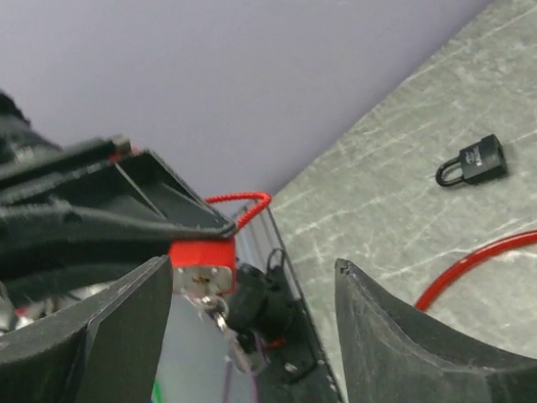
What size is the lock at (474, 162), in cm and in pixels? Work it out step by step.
Physical size ~ 9.3 cm
Edge pixels: (435, 176), (503, 153)
Size in pixels = sqrt((503 - 435)**2 + (176 - 153)**2) = 72 px
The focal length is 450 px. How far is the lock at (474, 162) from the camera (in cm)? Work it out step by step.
Distance from the camera = focal length * physical size / size in pixels = 450 * 9.3 / 72 = 58.1 cm
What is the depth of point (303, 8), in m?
0.702
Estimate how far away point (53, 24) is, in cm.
63.8
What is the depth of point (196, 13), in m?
0.671
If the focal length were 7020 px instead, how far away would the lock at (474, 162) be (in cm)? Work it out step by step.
Distance from the camera = focal length * physical size / size in pixels = 7020 * 9.3 / 72 = 906.8 cm
